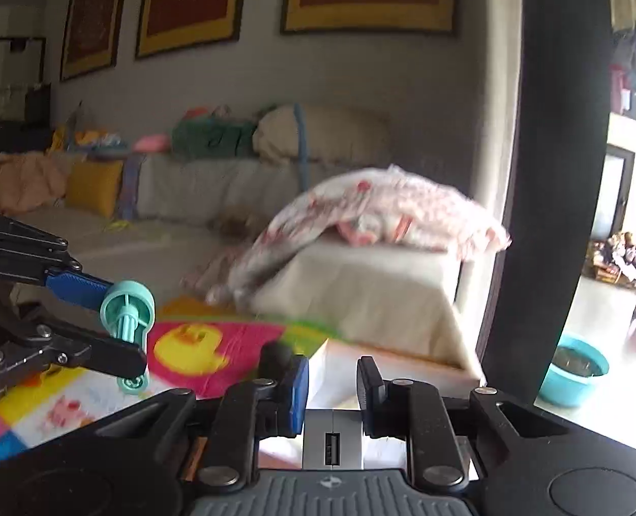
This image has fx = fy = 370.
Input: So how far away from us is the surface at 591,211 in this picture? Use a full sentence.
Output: From where the picture was taken, the surface at 591,211 is about 32.7 inches away.
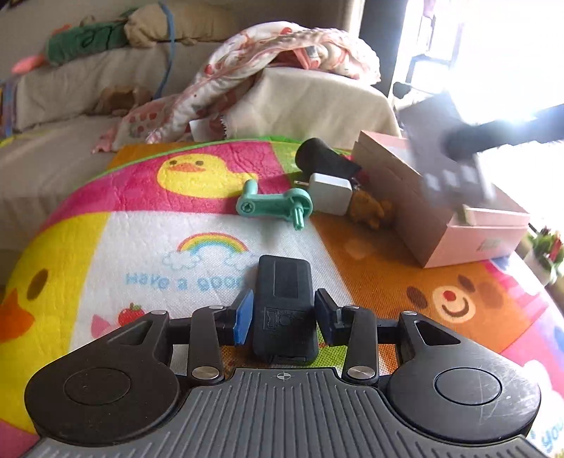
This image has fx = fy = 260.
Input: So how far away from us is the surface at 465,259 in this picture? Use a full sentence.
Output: From where the picture was taken, the surface at 465,259 is about 9.0 inches away.
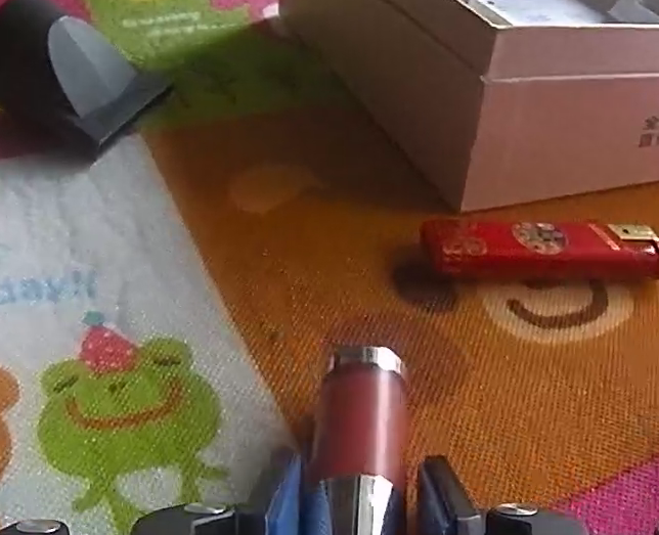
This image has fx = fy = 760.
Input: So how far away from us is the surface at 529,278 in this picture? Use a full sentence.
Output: From where the picture was taken, the surface at 529,278 is about 9.1 inches away.
